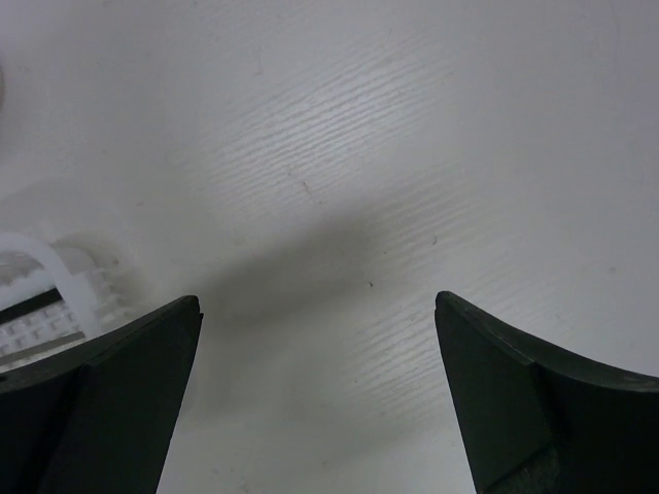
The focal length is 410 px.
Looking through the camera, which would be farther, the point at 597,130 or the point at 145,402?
the point at 597,130

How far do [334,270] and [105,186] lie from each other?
0.115m

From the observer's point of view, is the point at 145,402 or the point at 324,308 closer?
the point at 145,402

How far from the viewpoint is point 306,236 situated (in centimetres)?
19.5

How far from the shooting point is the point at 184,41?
182 mm

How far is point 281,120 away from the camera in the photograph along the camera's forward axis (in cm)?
18.7

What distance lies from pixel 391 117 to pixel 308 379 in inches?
5.25

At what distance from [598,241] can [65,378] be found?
0.220 meters

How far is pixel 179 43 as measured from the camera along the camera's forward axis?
182 mm

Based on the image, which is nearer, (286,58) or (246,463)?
(286,58)

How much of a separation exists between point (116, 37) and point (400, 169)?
14.1 cm

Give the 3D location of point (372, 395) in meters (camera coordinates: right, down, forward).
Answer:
(0.021, 0.074, 0.207)

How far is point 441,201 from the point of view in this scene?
19.4 cm

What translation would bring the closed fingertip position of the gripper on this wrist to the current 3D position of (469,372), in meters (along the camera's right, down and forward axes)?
(0.043, 0.015, -0.037)

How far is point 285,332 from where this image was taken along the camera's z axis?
0.201m

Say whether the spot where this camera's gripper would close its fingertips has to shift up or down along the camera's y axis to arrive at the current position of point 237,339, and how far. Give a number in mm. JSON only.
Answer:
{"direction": "down", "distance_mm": 25}

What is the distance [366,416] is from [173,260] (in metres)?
0.124

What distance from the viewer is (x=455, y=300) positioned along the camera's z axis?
0.131 meters

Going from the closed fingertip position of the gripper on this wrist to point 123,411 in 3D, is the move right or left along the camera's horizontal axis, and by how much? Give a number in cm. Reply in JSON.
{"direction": "left", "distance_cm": 4.3}

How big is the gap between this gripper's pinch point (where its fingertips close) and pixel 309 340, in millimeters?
59

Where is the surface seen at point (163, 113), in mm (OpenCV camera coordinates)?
(-77, -63, 186)

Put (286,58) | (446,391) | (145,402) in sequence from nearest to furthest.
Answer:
(145,402), (286,58), (446,391)

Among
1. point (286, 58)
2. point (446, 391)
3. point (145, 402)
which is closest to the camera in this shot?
point (145, 402)

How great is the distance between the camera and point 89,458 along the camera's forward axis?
81 millimetres

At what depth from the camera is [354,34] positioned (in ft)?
0.600

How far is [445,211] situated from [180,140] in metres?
0.129

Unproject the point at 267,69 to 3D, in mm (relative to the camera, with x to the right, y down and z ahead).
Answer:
(-29, -82, 184)
